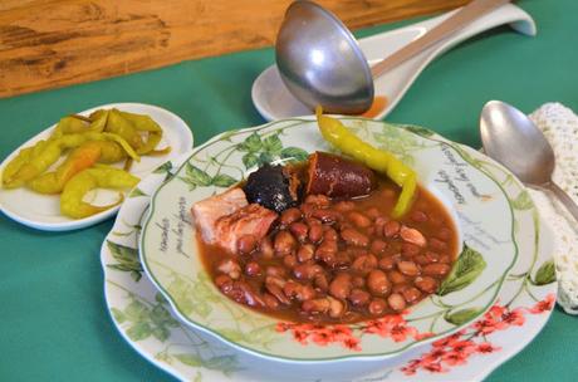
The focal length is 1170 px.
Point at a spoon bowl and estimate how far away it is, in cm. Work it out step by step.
Pixel: (517, 142)
Edges: (484, 106), (549, 180)
Apparent size = sqrt((549 - 484)**2 + (180 - 106)**2) = 98 px
Real size ~ 6.6 cm
Distance from the camera = focal length * real size / apparent size = 1170 * 6.6 / 98 = 78.8 cm
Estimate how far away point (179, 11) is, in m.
0.91
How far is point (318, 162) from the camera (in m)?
0.72
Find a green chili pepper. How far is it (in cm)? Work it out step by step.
Pixel: (371, 160)
Edges: (316, 112), (414, 195)
Apparent size = sqrt((414 - 316)**2 + (195 - 112)**2) = 128 px
Real size ~ 8.1 cm
Distance from the camera = focal length * real size / apparent size = 1170 * 8.1 / 128 = 74.0 cm
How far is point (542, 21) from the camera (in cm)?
98.0
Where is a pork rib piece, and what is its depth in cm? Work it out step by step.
Pixel: (243, 225)
Edges: (215, 239), (274, 212)
Apparent size = sqrt((274 - 215)**2 + (239 - 212)**2) = 65 px
Real size ~ 3.8 cm
Distance from the camera = focal length * real size / apparent size = 1170 * 3.8 / 65 = 68.4 cm
